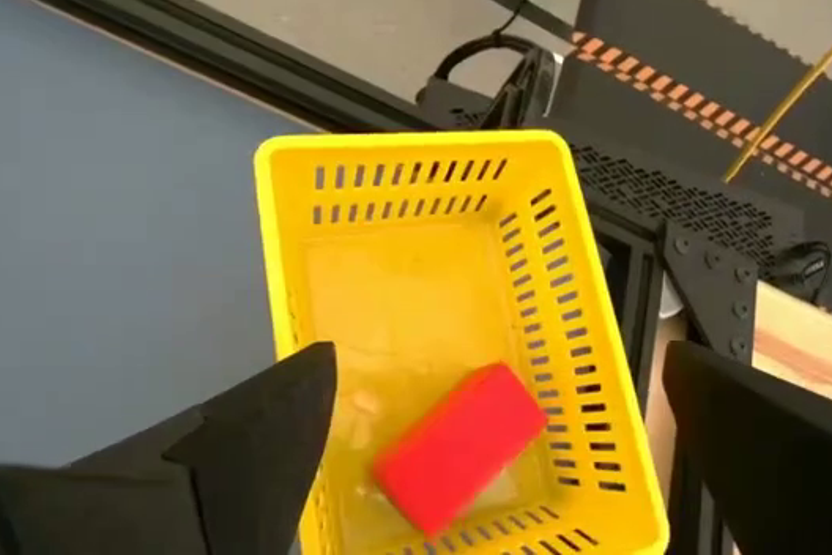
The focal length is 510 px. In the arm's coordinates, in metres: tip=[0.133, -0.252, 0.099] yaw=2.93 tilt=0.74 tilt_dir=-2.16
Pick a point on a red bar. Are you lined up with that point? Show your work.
Red bar: at (460, 446)
Where the gripper would land, going straight down: (392, 397)
Gap right in the image ≈ 0.020 m
Gap up in the image ≈ -0.019 m
Image right, in the arm's axes = (cos(yaw), sin(yaw)) = (cos(2.93), sin(2.93)) = (-0.978, 0.210)
Image up, in the arm's axes = (-sin(yaw), cos(yaw)) = (-0.210, -0.978)
Move = gap right × image right + gap up × image up = 0.020 × (-0.978, 0.210) + (-0.019) × (-0.210, -0.978) = (-0.016, 0.023) m
Goal = tip + move = (0.133, -0.252) + (-0.016, 0.023) = (0.117, -0.229) m
Length of the move = √((-0.016)² + 0.023²) = 0.028 m
Lined up (within 0.02 m)? 0.028 ≥ 0.02, so no
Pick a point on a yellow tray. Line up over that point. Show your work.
Yellow tray: at (448, 338)
Where the gripper would land, going straight down: (392, 397)
Gap right in the image ≈ 0.023 m
Gap up in the image ≈ 0.025 m
Image right, in the arm's axes = (cos(yaw), sin(yaw)) = (cos(2.93), sin(2.93)) = (-0.978, 0.210)
Image up, in the arm's axes = (-sin(yaw), cos(yaw)) = (-0.210, -0.978)
Move = gap right × image right + gap up × image up = 0.023 × (-0.978, 0.210) + 0.025 × (-0.210, -0.978) = (-0.028, -0.020) m
Goal = tip + move = (0.133, -0.252) + (-0.028, -0.020) = (0.105, -0.272) m
Length of the move = √((-0.028)² + (-0.020)²) = 0.034 m
Lined up before moving (within 0.02 m)? 0.034 ≥ 0.02, so no
